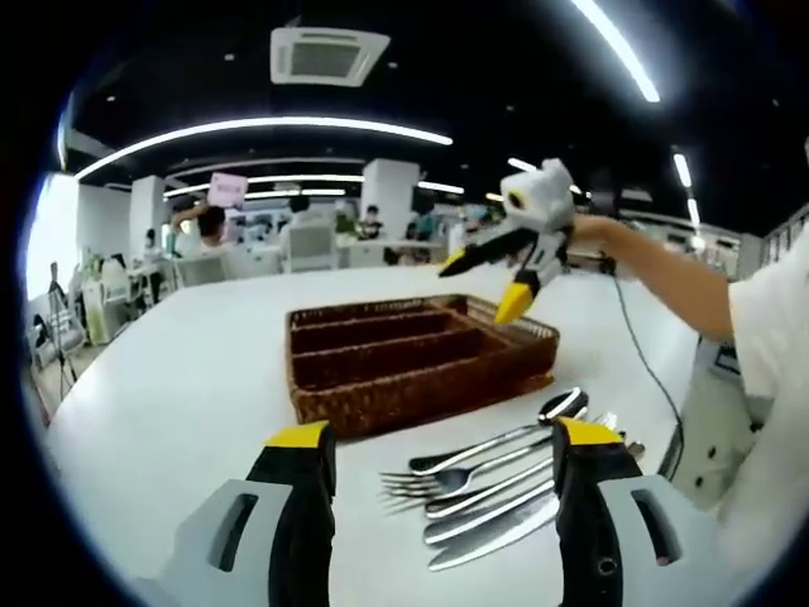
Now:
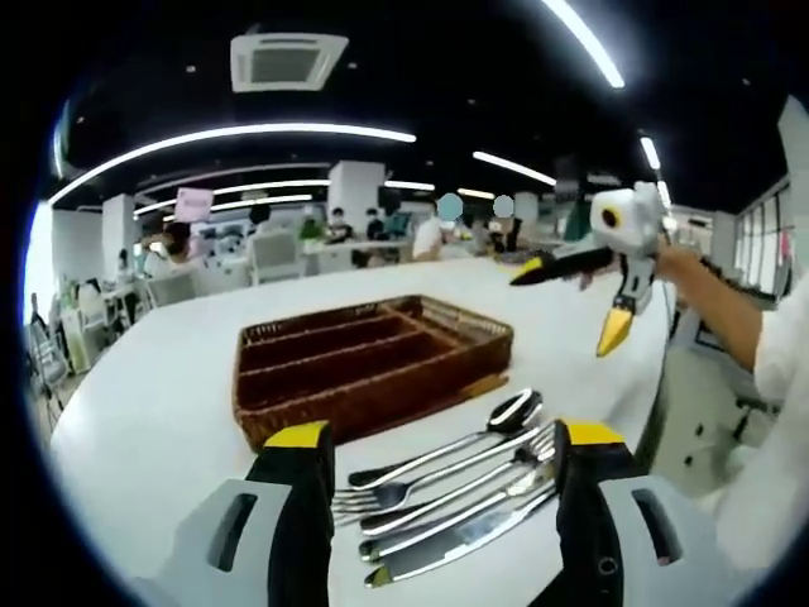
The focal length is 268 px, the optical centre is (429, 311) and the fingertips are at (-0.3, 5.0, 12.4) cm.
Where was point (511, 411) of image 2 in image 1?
[561, 408]
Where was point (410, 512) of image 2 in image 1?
[472, 496]
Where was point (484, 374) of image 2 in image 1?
[534, 373]
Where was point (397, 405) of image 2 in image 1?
[453, 395]
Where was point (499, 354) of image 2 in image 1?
[547, 355]
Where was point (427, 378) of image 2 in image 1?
[482, 372]
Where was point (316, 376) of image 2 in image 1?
[372, 362]
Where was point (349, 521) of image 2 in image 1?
[412, 505]
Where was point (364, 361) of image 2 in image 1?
[419, 351]
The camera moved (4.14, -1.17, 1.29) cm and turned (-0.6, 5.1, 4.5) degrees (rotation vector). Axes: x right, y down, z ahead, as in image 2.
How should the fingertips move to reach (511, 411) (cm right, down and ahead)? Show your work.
In image 1: (561, 408)
Lens distortion: too large to triangulate
Depth ≈ 23.5 cm
Right of the camera ≈ 7.8 cm
Down from the camera ≈ 9.5 cm
From the fingertips = (right, down, depth) - fingertips = (7.8, 9.5, 23.5) - (-0.3, 5.0, 12.4) = (8.1, 4.5, 11.1) cm
Between the fingers? no
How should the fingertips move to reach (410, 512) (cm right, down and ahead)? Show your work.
In image 1: (472, 496)
Lens distortion: too large to triangulate
Depth ≈ 15.1 cm
Right of the camera ≈ -1.4 cm
Down from the camera ≈ 14.3 cm
From the fingertips = (right, down, depth) - fingertips = (-1.4, 14.3, 15.1) - (-0.3, 5.0, 12.4) = (-1.1, 9.3, 2.7) cm
Between the fingers? no
